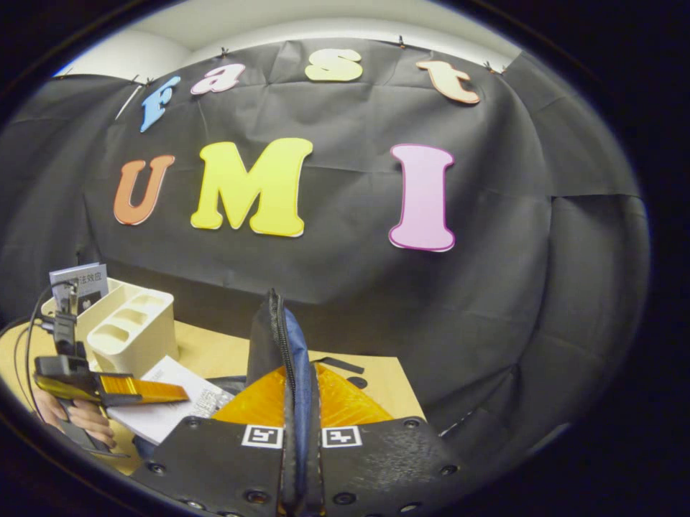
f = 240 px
- From the camera's point of view, is pixel [162, 322] more than 27 centimeters away? Yes or no?
- yes
- How far does pixel [450, 273] sit from pixel [352, 243]? Tell me briefly.
- That's roughly 26.1 centimeters.
- camera to pixel [402, 171] distance pls
Tell me briefly.
- Close to 53.3 centimeters.
- i need the depth for pixel [450, 273]
Tell me briefly.
- That's 55.2 centimeters.
- What is the Euclidean distance between pixel [162, 322] and pixel [402, 171]? Tell me briefly.
- Somewhere around 66.5 centimeters.
- How far off is pixel [117, 363] from pixel [272, 268]? Tell me briefly.
- Around 44.3 centimeters, point to point.
- Camera distance of pixel [149, 153]? Tell me briefly.
- Estimated at 55.9 centimeters.
